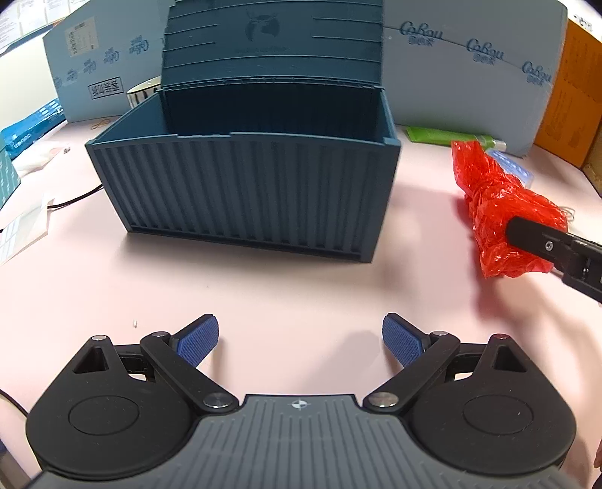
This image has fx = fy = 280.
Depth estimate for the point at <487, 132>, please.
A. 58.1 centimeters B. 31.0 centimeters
B
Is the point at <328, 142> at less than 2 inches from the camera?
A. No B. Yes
A
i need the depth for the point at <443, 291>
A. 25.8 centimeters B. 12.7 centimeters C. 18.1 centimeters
C
